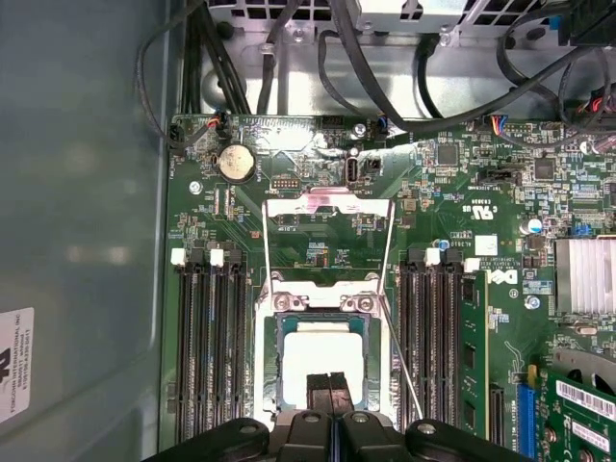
- What's the distance between pixel 31,243 and the green motherboard located at 453,192 in centimetres?
= 20.3
- What's the distance between pixel 247,310 and pixel 84,359 in centimetres?
= 8.9
- What's the distance between pixel 99,342 and pixel 605,197 in centimetres?
= 27.8
- What's the distance between pixel 272,72 and pixel 565,215 in centimetres?
= 19.7
- What's the distance from my viewpoint to the green motherboard located at 453,192 in centimetres?
= 22.2
- Camera-to-pixel 565,215 range in centimetres?
= 22.2
- From the camera's viewpoint, is pixel 605,197 closer in than pixel 31,243?
= Nope
- Depth of pixel 84,359 from the viewer in centimetres?
= 14.2
